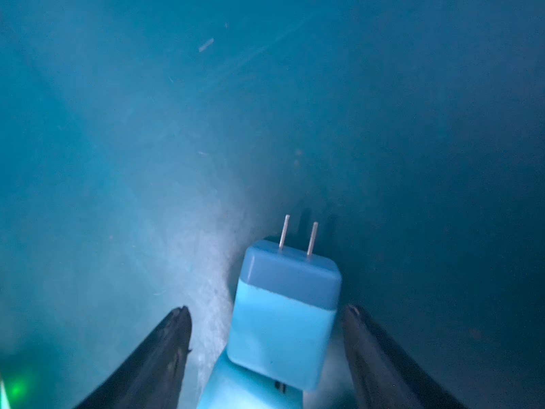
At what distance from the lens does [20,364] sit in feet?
0.452

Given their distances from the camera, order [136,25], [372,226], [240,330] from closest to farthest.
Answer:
1. [240,330]
2. [372,226]
3. [136,25]

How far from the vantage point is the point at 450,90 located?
0.116 m

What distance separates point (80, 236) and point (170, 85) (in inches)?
4.15

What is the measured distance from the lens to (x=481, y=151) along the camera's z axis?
0.113 metres

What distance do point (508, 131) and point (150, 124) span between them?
0.187 meters

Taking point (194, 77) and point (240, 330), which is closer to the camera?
point (240, 330)

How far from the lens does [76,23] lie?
0.495 feet

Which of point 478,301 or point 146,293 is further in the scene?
point 146,293

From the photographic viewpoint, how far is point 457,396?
10.7 cm

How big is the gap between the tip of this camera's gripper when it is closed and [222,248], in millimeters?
46

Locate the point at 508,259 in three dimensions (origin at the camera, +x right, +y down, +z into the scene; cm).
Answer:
(10.5, 2.3, 10.9)

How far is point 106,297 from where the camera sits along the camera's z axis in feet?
0.437

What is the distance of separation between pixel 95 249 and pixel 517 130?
0.231 m

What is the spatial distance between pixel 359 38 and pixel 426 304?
0.128 m

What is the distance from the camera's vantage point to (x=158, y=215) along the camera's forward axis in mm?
132

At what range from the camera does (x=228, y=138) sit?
0.129m

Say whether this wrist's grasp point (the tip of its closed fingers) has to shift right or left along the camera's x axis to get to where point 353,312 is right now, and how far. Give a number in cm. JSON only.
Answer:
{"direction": "right", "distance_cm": 3.7}

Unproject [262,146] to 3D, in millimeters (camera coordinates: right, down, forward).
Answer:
(-6, -30, 126)

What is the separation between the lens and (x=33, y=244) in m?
0.143

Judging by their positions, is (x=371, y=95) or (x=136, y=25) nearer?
(x=371, y=95)

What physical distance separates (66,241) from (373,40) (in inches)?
8.37

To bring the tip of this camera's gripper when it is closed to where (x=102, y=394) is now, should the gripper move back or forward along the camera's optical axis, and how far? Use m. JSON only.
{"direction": "back", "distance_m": 0.039}

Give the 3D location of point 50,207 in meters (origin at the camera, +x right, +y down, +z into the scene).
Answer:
(-0.148, 0.002, 0.143)

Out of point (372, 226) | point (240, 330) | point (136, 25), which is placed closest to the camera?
point (240, 330)

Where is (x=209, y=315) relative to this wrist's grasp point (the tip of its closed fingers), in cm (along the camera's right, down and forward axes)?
(-3.0, 0.8, 2.8)

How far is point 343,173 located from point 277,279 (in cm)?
6.1
